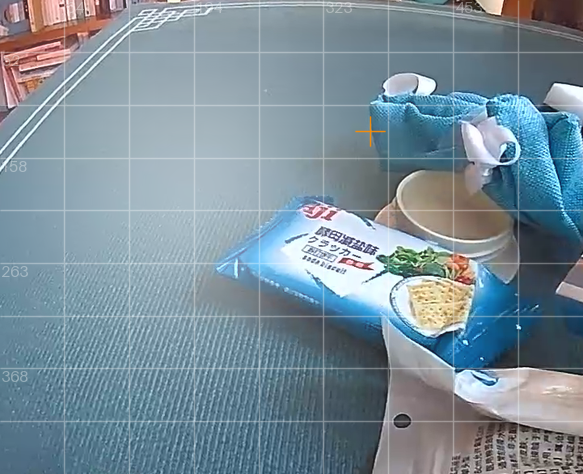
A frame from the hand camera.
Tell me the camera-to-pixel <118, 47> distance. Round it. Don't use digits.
forty-three centimetres
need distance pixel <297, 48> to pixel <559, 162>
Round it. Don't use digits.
twenty-eight centimetres
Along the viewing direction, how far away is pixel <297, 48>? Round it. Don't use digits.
thirty-nine centimetres
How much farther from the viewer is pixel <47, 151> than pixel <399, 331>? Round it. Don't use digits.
fifteen centimetres
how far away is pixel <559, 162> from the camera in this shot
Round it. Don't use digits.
sixteen centimetres
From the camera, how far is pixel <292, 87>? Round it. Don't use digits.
thirty-three centimetres
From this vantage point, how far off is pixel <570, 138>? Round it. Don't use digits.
fifteen centimetres
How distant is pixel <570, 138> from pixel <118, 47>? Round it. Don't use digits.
forty-one centimetres
